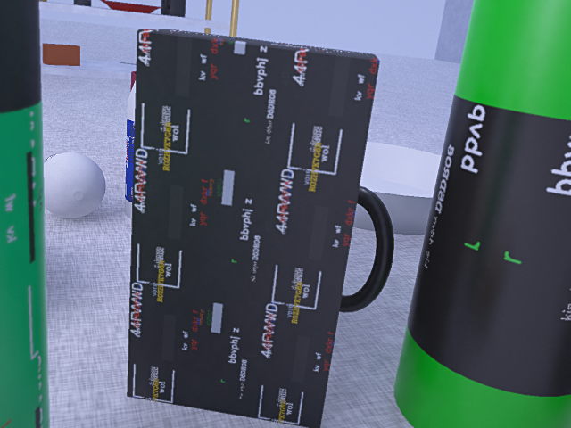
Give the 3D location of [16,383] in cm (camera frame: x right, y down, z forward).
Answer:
(-7.2, 4.5, 15.0)

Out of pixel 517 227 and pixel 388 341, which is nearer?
pixel 517 227

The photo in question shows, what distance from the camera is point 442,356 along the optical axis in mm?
252

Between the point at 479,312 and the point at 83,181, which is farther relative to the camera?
the point at 83,181

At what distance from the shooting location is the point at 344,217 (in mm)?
229

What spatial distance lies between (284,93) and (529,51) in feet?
0.299

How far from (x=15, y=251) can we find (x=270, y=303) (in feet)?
0.408

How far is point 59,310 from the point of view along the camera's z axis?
1.101ft

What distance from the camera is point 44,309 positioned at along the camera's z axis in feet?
0.532

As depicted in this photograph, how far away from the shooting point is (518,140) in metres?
0.214

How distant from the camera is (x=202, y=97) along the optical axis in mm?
220

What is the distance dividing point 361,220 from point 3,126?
42.4 centimetres

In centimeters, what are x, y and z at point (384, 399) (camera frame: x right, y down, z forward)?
(5.1, 9.5, 29.0)

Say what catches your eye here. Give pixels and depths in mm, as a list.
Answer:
- bulb [72,185]: 448 mm

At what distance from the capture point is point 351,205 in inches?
8.93

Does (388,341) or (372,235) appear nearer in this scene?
(388,341)

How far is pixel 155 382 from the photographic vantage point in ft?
0.865

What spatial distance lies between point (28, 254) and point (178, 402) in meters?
0.144
